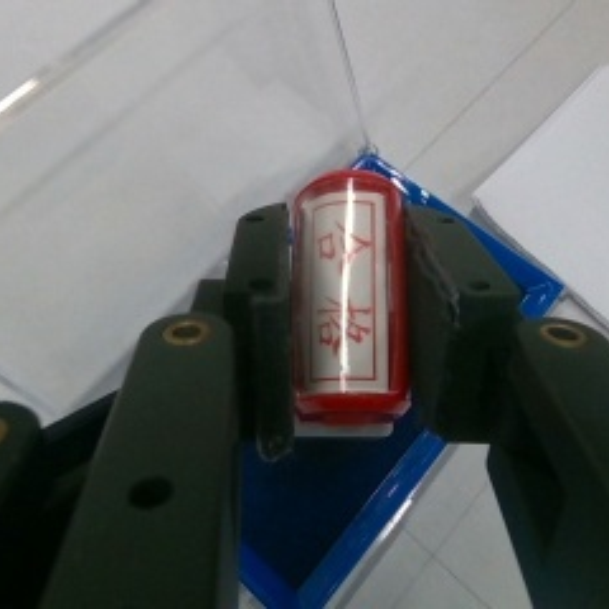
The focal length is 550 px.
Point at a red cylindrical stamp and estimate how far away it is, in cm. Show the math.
Pixel: (348, 318)
Opposite edges: (344, 171), (352, 424)
Apparent size = sqrt((352 - 344)^2 + (424 - 171)^2) = 253 px
Physical size ≈ 4.9 cm
Distance from the camera = focal length * physical size / apparent size = 550 * 4.9 / 253 = 10.7 cm
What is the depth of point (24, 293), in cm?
17.8
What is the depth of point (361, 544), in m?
0.151
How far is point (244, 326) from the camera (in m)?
0.085
